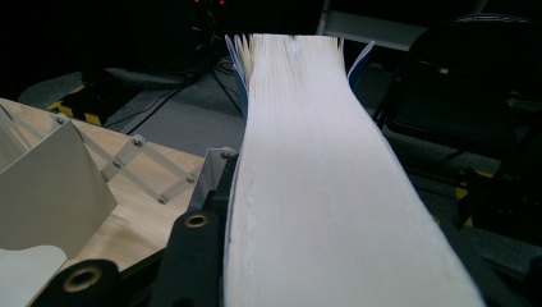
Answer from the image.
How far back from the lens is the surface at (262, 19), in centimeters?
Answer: ~161.8 centimeters
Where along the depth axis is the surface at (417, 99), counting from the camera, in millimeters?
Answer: ~979 millimeters
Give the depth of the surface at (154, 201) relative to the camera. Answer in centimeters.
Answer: ~36.8 centimeters
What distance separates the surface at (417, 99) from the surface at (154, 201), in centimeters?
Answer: ~94.6 centimeters
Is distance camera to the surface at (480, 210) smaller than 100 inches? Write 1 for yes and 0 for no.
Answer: 1
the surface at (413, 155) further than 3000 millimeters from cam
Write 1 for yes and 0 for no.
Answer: 0
